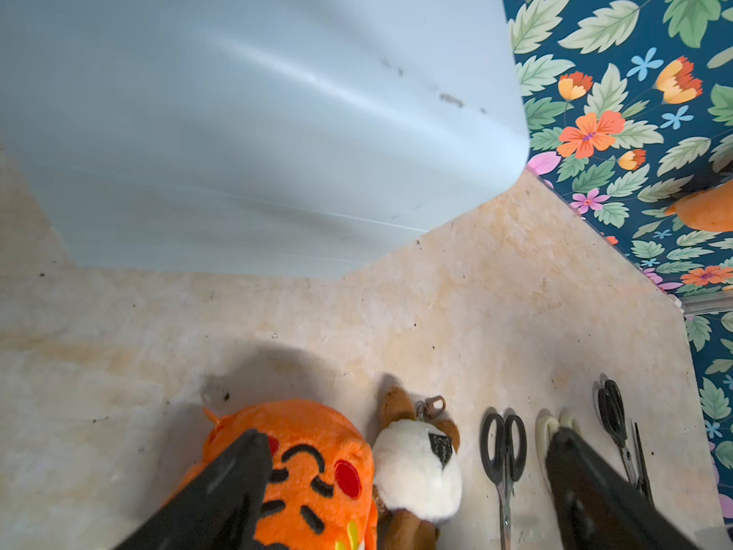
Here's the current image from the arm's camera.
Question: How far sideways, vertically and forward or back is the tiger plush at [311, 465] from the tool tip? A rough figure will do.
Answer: Left 0.05 meters; down 0.06 meters; forward 0.03 meters.

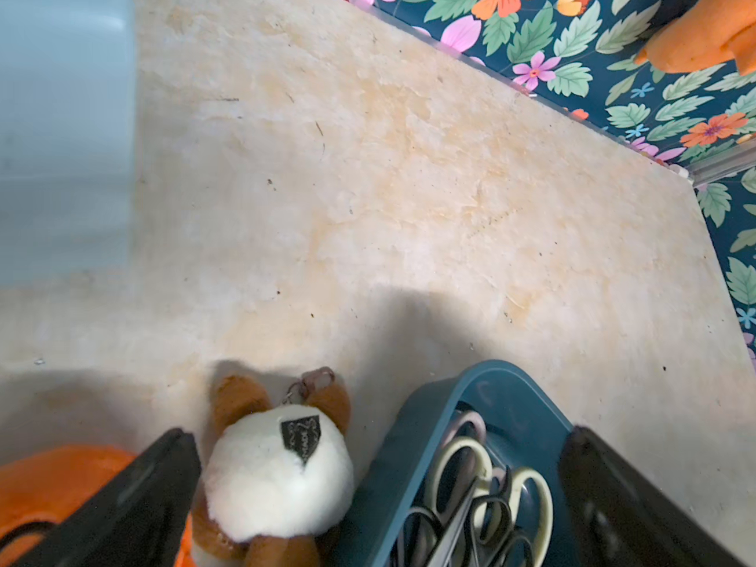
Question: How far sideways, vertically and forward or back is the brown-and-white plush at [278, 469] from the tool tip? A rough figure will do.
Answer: Left 0.05 meters; down 0.08 meters; forward 0.05 meters.

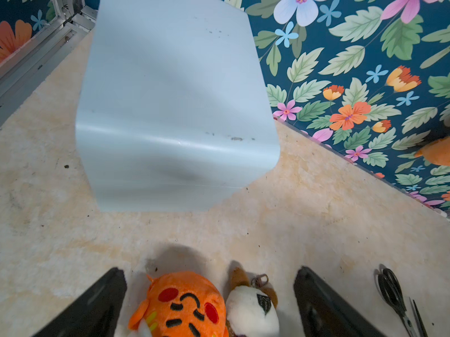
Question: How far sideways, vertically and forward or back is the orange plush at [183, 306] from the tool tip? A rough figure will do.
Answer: Left 0.03 meters; down 0.10 meters; forward 0.04 meters.

